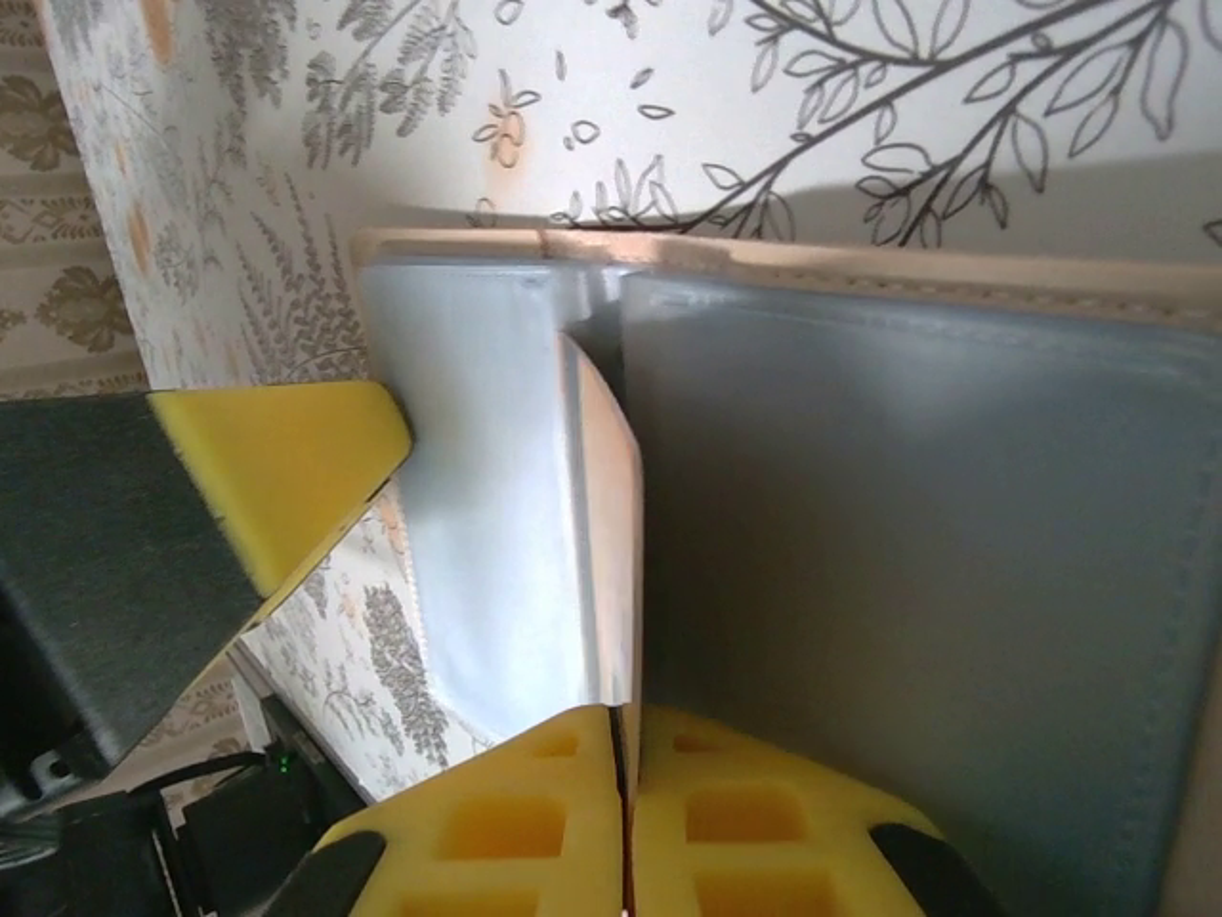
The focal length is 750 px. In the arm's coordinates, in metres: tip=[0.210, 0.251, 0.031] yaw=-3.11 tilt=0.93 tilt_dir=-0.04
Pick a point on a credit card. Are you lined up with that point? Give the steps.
Credit card: at (602, 516)
Where the gripper would land, going straight down: (694, 703)
Gap right in the image ≈ -0.016 m
Gap up in the image ≈ 0.024 m
Image right, in the arm's axes = (cos(yaw), sin(yaw)) = (cos(-3.11), sin(-3.11)) = (-1.000, -0.032)
Image up, in the arm's axes = (-sin(yaw), cos(yaw)) = (0.032, -1.000)
Move = gap right × image right + gap up × image up = -0.016 × (-1.000, -0.032) + 0.024 × (0.032, -1.000) = (0.017, -0.023) m
Goal = tip + move = (0.210, 0.251) + (0.017, -0.023) = (0.227, 0.228) m
Length of the move = √(0.017² + (-0.023)²) = 0.029 m
Lined up (within 0.02 m)? 0.029 ≥ 0.02, so no
